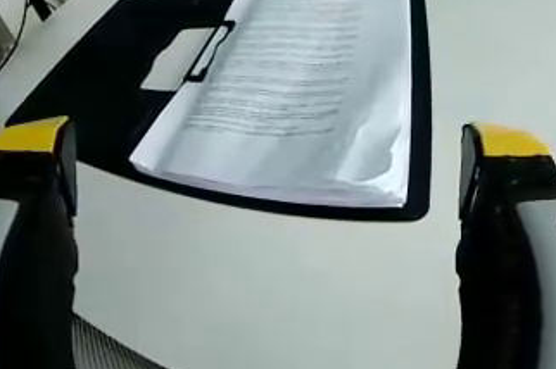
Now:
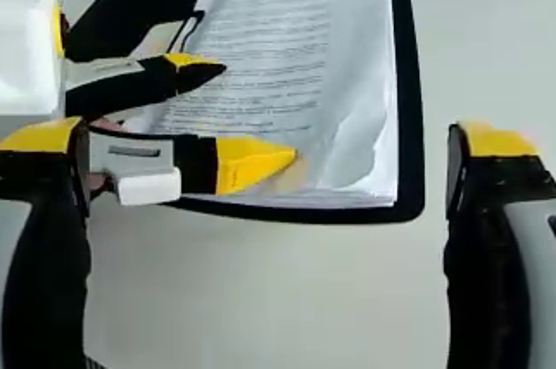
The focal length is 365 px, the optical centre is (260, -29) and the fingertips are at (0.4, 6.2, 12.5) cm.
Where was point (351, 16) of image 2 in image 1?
[374, 37]
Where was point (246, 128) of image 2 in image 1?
[273, 130]
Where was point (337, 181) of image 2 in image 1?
[356, 176]
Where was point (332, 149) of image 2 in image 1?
[351, 148]
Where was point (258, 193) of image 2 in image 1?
[281, 186]
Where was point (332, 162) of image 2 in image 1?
[352, 160]
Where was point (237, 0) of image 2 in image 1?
[267, 14]
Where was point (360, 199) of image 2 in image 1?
[374, 196]
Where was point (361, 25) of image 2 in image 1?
[383, 45]
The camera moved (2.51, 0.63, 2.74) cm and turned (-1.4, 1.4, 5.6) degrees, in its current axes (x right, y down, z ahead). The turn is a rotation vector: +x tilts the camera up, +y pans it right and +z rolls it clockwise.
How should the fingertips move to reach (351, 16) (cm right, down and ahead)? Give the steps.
Match in image 1: (374, 37)
Lens distortion: too large to triangulate
Depth ≈ 28.8 cm
Right of the camera ≈ 7.4 cm
Down from the camera ≈ 3.6 cm
Offset = (right, down, depth) - fingertips = (7.4, 3.6, 28.8) - (0.4, 6.2, 12.5) = (7.0, -2.6, 16.3) cm
If I closed now, would that point be between the fingertips? no
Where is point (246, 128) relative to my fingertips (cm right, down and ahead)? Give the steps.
Match in image 1: (273, 130)
Lens distortion: too large to triangulate
Depth ≈ 22.7 cm
Right of the camera ≈ -0.9 cm
Down from the camera ≈ 10.4 cm
Offset = (right, down, depth) - fingertips = (-0.9, 10.4, 22.7) - (0.4, 6.2, 12.5) = (-1.3, 4.2, 10.2) cm
If I closed now, would that point be between the fingertips? no
